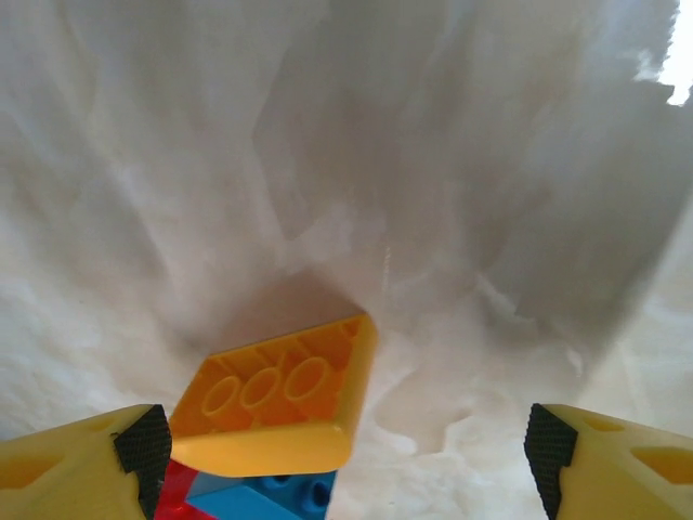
Q: Work out how far the yellow sloped brick at [282, 394] is from the camera's viewpoint.
[A] 26 mm [B] 41 mm [C] 65 mm [D] 104 mm
A: [D] 104 mm
Q: quick check: pixel [388, 195] or pixel [399, 480] closer to cam?
[A] pixel [388, 195] [B] pixel [399, 480]
A: [A] pixel [388, 195]
Q: How much further from the camera does pixel [161, 371] appear to be than pixel [547, 57]?
[A] 30 mm [B] 43 mm [C] 62 mm [D] 90 mm
A: [D] 90 mm
Q: Please estimate how far pixel [275, 369] lies from the yellow sloped brick at [282, 394].
A: 10 mm
Q: What's the camera depth reading for pixel [275, 369]?
[A] 69 mm [B] 113 mm
A: [B] 113 mm
Q: In this photo, does pixel [540, 355] lie less than 200 mm from the point the shot was taken from?
[A] No [B] Yes
A: [B] Yes
Q: Looking at this photo, what's the depth of pixel [379, 267]?
[A] 234 mm [B] 151 mm [C] 97 mm
A: [C] 97 mm
